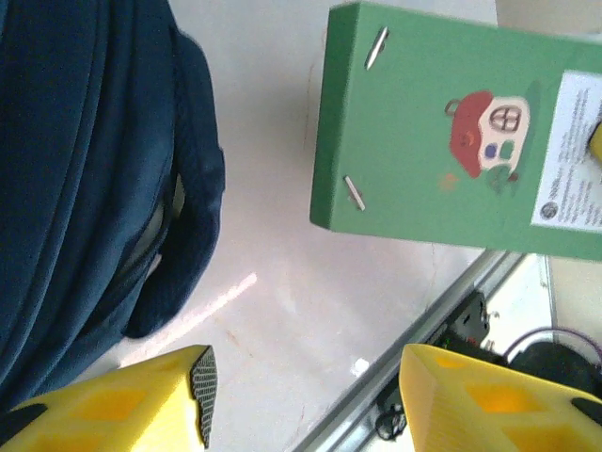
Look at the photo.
Let me know the depth of point (130, 270). Round it. Don't use digits.
Six inches
Please compute the straight-line distance between point (119, 260) and point (247, 245). Round it. Don't use digits.
Four inches
In this picture, how far from the camera is point (173, 146)? Round it. Don't use digits.
Seven inches
I want the one farther from the camera, point (100, 240) or point (247, 245).
Point (247, 245)
Point (553, 164) is how far from the camera? Round it. Don't use digits.
Six inches
Is it the case that point (119, 260) lies farther from the camera than point (259, 425)? Write 1 for yes and 0 for no.
0
